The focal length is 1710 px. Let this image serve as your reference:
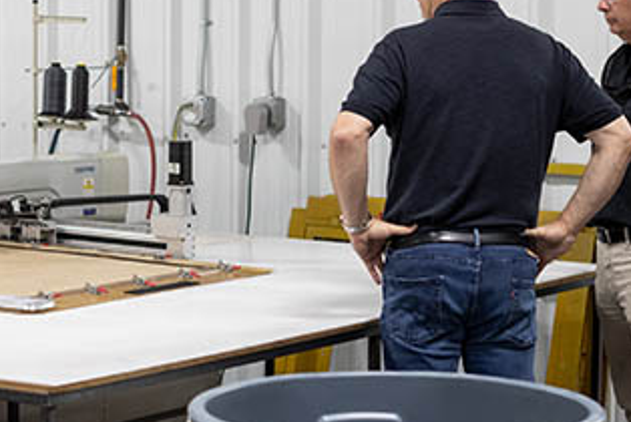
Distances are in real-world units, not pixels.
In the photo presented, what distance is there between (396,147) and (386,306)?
0.37 meters

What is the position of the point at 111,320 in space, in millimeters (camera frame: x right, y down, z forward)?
(-464, 249, 3892)

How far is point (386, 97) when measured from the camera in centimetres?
386

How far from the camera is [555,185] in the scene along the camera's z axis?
5.69 meters

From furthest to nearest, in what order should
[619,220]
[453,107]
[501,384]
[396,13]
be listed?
[396,13] → [619,220] → [453,107] → [501,384]

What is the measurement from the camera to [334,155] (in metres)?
3.86

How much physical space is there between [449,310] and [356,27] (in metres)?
2.37

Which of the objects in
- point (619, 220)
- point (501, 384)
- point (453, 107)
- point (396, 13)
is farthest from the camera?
point (396, 13)

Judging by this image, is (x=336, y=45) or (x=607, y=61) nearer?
(x=607, y=61)

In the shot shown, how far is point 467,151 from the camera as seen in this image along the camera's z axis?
12.6ft

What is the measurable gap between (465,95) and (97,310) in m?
1.00

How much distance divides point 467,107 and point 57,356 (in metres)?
1.08

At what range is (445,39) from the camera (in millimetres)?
3884

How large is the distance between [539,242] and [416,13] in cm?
208

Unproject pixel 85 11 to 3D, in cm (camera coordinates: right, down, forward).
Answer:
(-89, -78, 661)

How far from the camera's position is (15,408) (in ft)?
12.5

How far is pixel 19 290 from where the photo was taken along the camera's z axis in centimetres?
420

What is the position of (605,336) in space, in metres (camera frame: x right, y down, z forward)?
(0.82, 0.35, 4.87)

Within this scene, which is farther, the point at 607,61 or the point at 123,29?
the point at 123,29

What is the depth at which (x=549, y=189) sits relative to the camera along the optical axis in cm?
570

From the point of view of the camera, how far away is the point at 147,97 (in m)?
6.50

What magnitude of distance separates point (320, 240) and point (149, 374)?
249 cm

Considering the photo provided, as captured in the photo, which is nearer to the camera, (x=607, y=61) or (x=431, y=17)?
(x=431, y=17)
